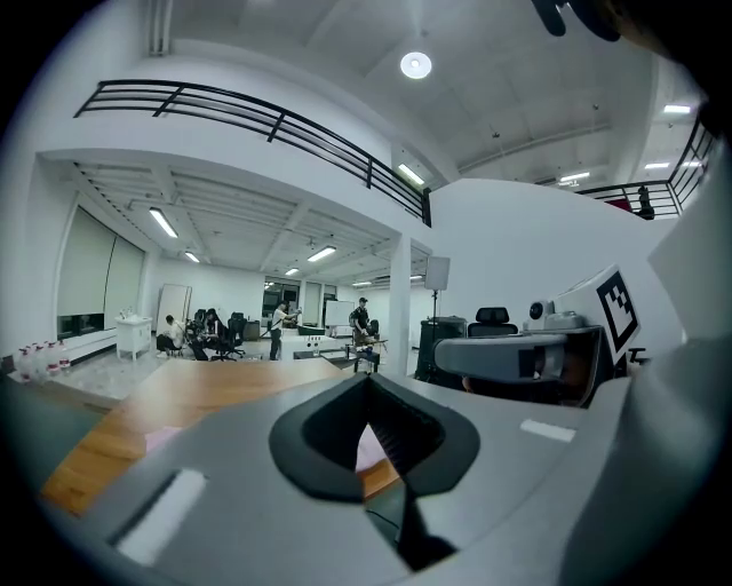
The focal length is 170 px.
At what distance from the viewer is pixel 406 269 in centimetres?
265.0

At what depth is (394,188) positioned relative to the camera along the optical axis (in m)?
2.864

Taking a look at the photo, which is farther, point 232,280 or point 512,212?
point 232,280

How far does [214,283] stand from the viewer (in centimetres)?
497.7

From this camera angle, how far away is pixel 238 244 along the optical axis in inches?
148.85

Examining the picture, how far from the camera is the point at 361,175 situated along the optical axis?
2433mm

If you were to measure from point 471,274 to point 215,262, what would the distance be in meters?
7.420

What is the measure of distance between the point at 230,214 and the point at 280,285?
13.552ft

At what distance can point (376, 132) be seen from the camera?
9.526ft

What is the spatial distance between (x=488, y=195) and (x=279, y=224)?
3.856 meters

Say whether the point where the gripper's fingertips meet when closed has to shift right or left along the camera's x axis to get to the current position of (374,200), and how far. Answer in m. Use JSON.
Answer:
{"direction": "right", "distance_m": 0.149}

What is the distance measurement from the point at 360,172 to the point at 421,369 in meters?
3.136

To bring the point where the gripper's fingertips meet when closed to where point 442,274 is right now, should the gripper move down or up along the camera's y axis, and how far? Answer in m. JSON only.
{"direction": "up", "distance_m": 0.244}

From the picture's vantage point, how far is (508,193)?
2.217 meters

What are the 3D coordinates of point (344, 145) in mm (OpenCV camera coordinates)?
(-296, -2303, 2282)

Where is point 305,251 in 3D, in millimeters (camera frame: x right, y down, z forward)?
(-1507, -1021, 4356)

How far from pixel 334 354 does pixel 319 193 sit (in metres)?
1.964

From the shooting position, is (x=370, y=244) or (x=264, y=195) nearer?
(x=264, y=195)

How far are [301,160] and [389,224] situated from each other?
1446mm

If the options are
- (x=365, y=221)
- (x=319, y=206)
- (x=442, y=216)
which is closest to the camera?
(x=319, y=206)

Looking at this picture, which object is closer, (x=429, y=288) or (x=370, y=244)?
(x=429, y=288)

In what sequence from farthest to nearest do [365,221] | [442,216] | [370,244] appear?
[370,244] → [442,216] → [365,221]

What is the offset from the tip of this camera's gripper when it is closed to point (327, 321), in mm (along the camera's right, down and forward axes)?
(-1232, 1007, 5689)

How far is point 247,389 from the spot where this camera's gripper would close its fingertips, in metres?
0.787

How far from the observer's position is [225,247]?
3931 mm

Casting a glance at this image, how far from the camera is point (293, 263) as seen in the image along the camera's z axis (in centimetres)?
531.2

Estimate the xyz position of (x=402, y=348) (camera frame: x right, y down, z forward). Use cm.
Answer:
(57.1, 86.7, 245.8)
